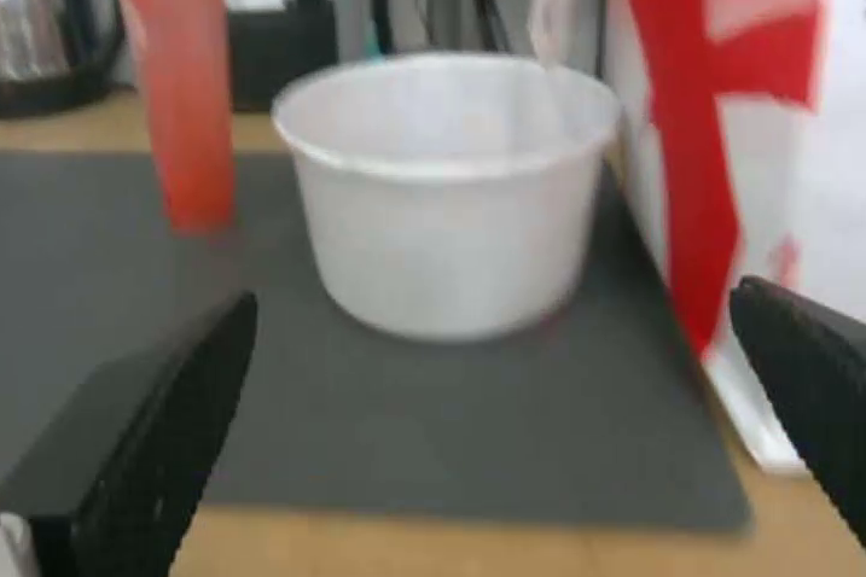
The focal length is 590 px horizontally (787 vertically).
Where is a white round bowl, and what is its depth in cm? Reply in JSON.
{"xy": [448, 193], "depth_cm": 31.0}
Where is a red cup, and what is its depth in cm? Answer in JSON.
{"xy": [176, 73], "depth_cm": 44.1}
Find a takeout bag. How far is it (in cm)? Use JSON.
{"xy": [818, 82], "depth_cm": 22.9}
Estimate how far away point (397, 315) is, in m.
0.358
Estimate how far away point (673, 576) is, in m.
0.236
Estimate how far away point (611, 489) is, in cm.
26.9
